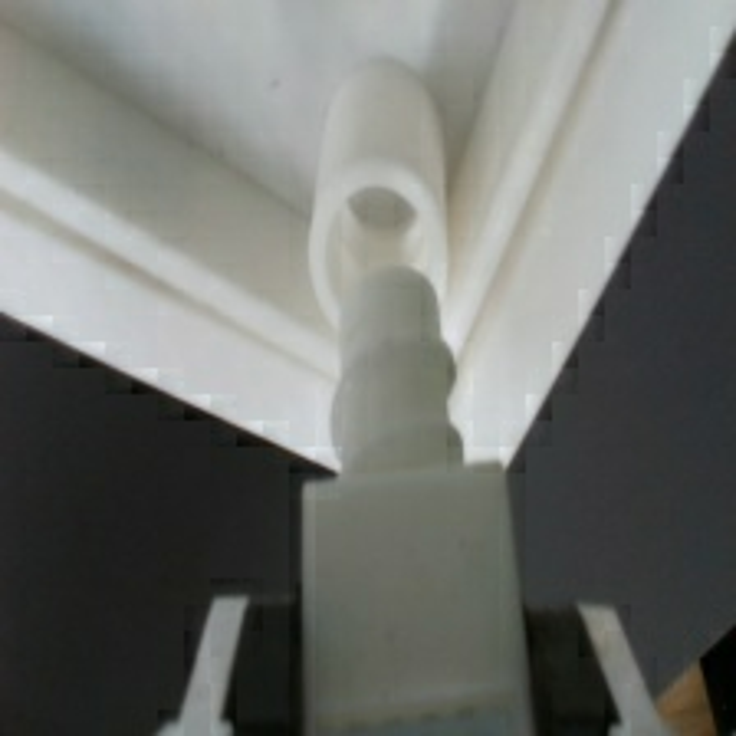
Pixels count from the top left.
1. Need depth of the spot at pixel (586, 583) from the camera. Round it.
9 inches.
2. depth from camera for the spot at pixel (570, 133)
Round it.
4 inches.
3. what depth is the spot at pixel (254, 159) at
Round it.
6 inches.
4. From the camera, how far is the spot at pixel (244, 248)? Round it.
5 inches.
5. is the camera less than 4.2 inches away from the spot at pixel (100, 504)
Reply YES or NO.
NO.
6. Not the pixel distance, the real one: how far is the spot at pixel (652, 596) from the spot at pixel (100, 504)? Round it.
9 inches.
